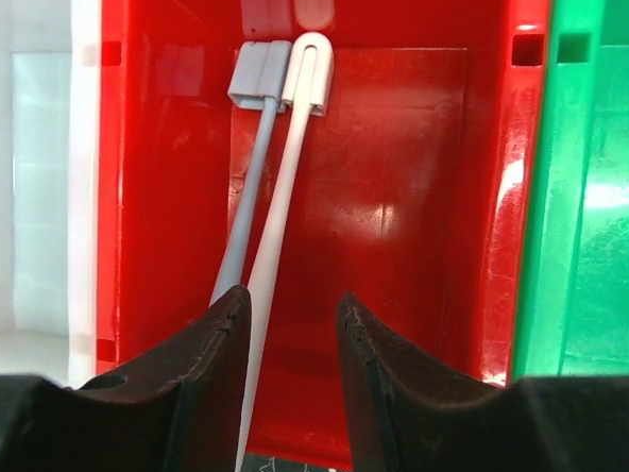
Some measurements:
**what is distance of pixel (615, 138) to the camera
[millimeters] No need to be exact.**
172 mm

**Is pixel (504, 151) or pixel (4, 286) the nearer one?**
Pixel (504, 151)

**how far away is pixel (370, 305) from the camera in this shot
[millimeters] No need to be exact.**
197 mm

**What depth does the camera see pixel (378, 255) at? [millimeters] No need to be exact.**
195 mm

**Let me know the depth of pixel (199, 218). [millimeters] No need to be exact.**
180 mm

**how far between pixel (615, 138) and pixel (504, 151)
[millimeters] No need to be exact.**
91 mm

